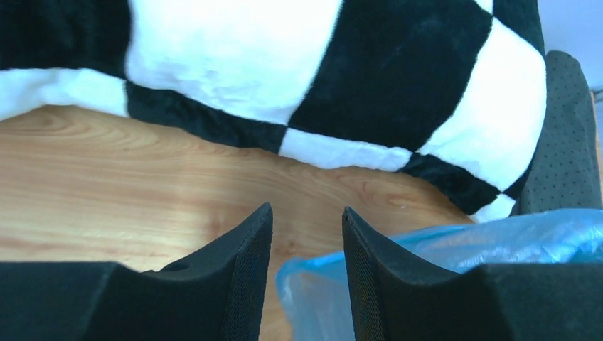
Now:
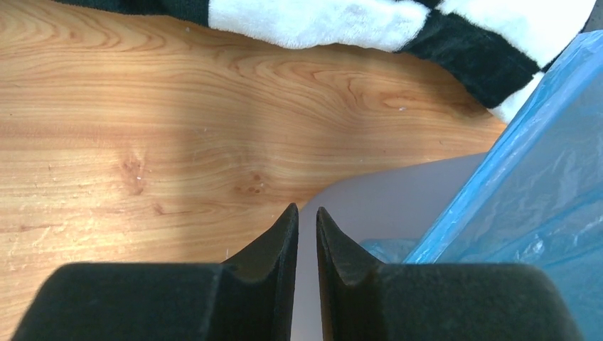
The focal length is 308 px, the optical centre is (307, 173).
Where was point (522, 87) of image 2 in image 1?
[490, 203]
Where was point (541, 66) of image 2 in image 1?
[501, 190]
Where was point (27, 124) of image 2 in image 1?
[166, 194]
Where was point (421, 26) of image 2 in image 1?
[407, 160]
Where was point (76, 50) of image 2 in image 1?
[200, 154]
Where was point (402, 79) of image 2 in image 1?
[405, 185]
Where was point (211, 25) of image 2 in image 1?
[279, 154]
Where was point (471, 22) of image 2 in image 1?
[442, 160]
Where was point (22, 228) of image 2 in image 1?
[150, 255]
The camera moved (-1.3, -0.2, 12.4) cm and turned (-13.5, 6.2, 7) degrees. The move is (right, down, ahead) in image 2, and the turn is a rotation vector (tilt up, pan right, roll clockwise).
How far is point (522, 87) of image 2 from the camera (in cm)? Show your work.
Match in image 1: (490, 203)
Lens distortion: small
With the camera's turn undone = (490, 203) rotated by (13.5, -6.2, -7) degrees = (447, 111)
Parallax in x = 447 - 522 = -75 px
Pixels from centre = 447 - 307 = 140 px
Depth = (focal length · move right - pixels from centre · move ahead) / parallax = (308 · (-1.3) - 140 · 12.4) / (-75) = (-400.4 - 1736) / (-75) = -2136.4 / (-75) = 28.5 cm
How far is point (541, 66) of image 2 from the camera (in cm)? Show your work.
Match in image 1: (501, 190)
Lens distortion: small
With the camera's turn undone = (501, 190) rotated by (13.5, -6.2, -7) degrees = (457, 97)
Parallax in x = 457 - 541 = -84 px
Pixels from centre = 457 - 307 = 150 px
Depth = (focal length · move right - pixels from centre · move ahead) / parallax = (308 · (-1.3) - 150 · 12.4) / (-84) = (-400.4 - 1860) / (-84) = -2260.4 / (-84) = 26.9 cm
